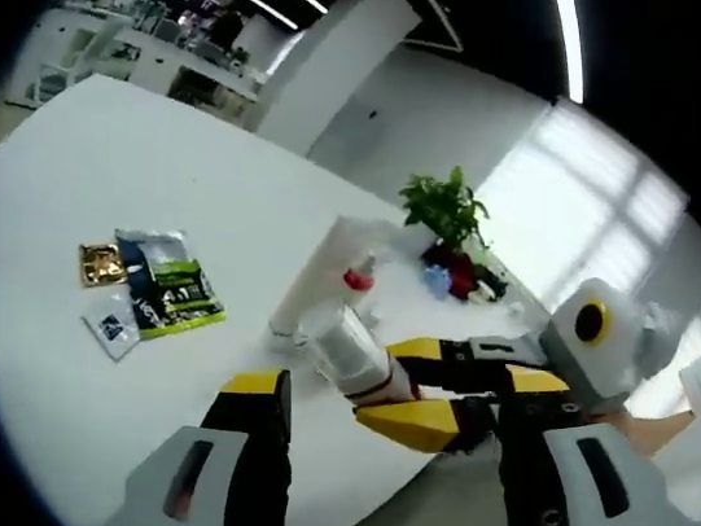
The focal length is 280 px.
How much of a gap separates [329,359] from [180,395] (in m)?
0.186

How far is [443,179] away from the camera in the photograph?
242.6 centimetres

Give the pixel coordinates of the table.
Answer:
(140, 169)

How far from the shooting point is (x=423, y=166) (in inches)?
100.88

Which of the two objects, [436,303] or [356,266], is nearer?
[356,266]

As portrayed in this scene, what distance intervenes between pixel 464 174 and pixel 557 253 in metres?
1.121

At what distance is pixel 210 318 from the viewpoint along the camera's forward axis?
28.7 centimetres

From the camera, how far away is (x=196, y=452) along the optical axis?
0.049 m

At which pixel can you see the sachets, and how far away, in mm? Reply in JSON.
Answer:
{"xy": [160, 284], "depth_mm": 263}

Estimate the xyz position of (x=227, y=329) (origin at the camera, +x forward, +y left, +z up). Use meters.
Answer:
(0.293, 0.146, -0.078)

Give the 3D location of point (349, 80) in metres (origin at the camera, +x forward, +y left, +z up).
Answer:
(2.428, 0.073, 1.901)

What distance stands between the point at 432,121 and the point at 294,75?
149.4cm

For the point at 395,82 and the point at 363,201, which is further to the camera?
the point at 395,82

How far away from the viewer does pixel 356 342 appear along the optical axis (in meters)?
0.115

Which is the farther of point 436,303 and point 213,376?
point 436,303

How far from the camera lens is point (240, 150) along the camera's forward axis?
753mm

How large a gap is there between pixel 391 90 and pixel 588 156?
2368 mm

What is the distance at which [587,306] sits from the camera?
113 millimetres

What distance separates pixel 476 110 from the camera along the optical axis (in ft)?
7.327
